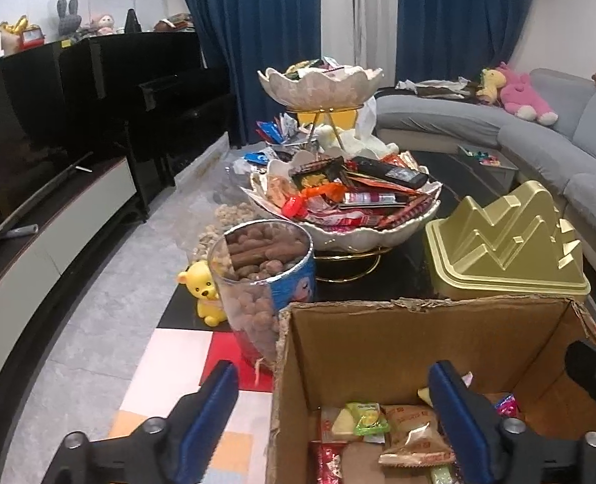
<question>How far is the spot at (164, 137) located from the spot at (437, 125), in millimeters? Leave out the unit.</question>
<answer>1611</answer>
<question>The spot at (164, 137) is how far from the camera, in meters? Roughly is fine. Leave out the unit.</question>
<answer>1.71</answer>
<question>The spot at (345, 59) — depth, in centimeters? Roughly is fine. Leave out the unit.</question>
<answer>203</answer>
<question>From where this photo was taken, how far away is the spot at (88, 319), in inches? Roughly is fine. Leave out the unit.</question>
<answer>39</answer>
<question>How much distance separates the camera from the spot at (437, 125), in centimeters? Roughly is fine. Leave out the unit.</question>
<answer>153</answer>
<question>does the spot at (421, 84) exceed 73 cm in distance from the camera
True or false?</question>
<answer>True.</answer>
